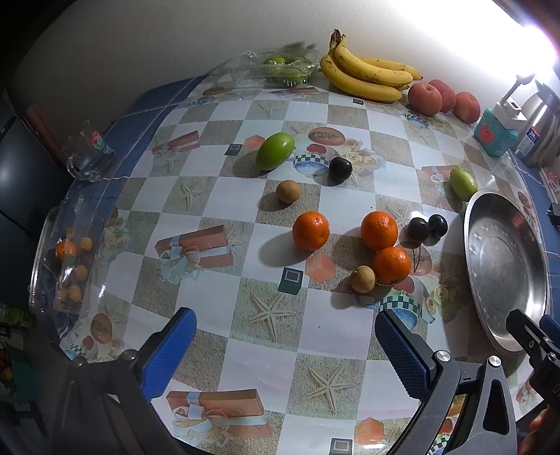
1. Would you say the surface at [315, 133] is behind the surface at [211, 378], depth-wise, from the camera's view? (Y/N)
Y
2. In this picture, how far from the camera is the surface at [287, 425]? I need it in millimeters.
Looking through the camera, the surface at [287, 425] is about 151 millimetres away.
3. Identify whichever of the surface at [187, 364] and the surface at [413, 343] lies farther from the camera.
Between the surface at [187, 364] and the surface at [413, 343], the object deeper in the scene is the surface at [187, 364].
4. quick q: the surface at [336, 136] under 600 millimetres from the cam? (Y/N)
Y
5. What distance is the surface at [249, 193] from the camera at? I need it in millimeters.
The surface at [249, 193] appears at a camera distance of 253 millimetres.
